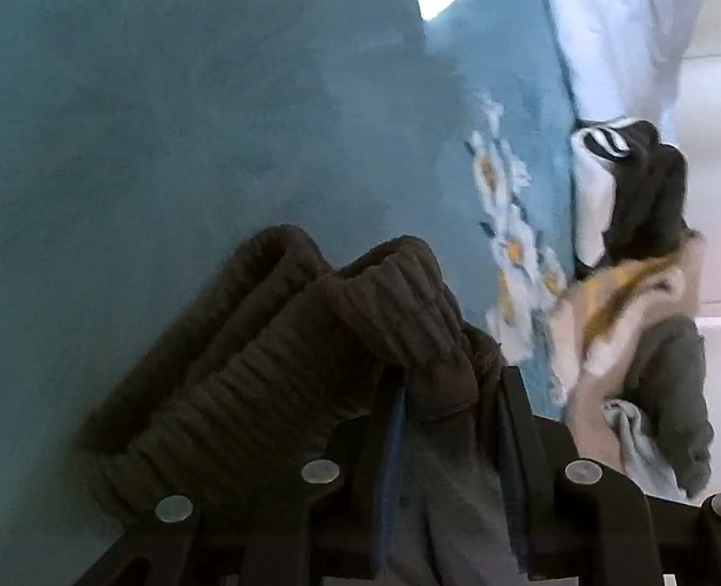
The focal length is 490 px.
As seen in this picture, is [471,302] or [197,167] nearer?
[197,167]

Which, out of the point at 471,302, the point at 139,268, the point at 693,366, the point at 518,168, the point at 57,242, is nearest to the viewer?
the point at 57,242

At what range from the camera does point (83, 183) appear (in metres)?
0.12

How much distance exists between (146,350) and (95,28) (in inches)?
3.76

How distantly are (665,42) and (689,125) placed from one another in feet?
3.13

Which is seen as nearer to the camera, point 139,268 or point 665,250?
point 139,268

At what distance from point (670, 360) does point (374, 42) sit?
464 millimetres

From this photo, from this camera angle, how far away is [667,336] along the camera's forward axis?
471mm

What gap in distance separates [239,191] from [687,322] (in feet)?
1.77

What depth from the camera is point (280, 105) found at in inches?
6.80

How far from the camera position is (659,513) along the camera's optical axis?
62 mm

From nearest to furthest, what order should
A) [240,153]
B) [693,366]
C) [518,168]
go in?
[240,153] → [518,168] → [693,366]

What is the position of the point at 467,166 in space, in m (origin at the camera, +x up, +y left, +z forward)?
(0.080, -0.067, 0.293)

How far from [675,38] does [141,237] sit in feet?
3.47

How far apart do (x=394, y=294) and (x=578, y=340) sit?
1.133 feet

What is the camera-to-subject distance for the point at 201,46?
142 millimetres

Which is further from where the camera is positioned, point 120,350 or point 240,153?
point 240,153

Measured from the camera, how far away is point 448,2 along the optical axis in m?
0.27

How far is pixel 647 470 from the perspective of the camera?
1.437ft

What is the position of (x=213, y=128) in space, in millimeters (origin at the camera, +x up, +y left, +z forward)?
(53, 51, 150)

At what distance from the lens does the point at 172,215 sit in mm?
140

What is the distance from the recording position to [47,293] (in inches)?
4.31

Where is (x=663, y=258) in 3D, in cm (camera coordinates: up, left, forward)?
(3.3, -33.2, 45.8)
